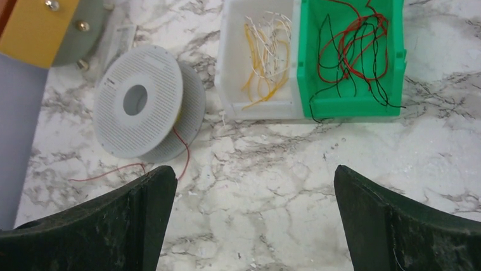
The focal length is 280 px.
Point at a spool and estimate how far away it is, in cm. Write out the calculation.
Location: (150, 89)
Endpoints: (141, 159), (159, 47)
Size in the image = sqrt((159 - 141)**2 + (159 - 47)**2) = 113 px
Actual size ~ 19.0 cm
Distance from the camera = focal length * actual size / size in the image = 280 * 19.0 / 113 = 47.1 cm
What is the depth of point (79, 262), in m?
0.073
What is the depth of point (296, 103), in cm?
37.1
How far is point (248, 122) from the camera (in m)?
0.448
